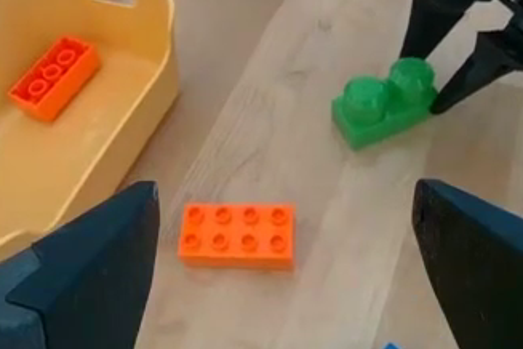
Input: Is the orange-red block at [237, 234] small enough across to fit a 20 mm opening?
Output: Nope
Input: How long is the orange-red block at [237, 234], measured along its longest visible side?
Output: About 64 mm
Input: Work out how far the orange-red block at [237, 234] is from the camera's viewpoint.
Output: About 291 mm
